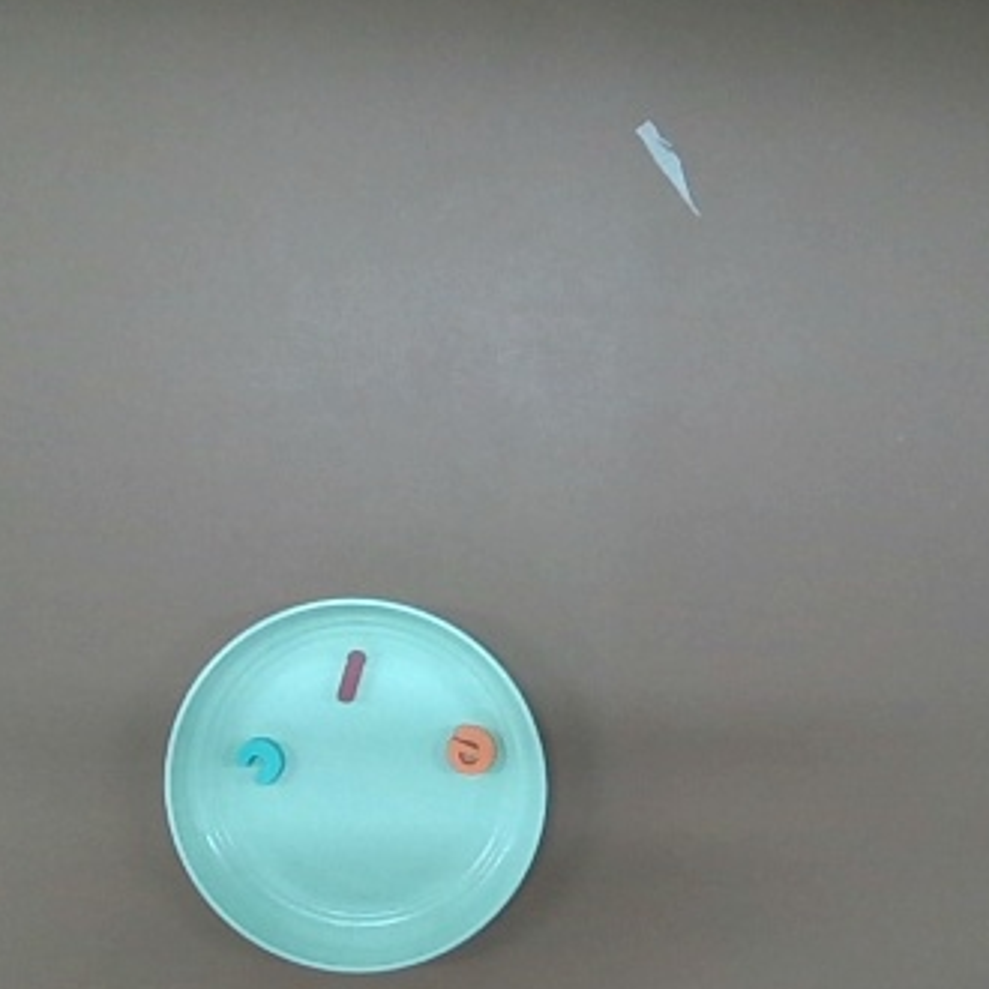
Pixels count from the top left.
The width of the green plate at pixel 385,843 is 8 in.
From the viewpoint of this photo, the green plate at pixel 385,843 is 24 in away.
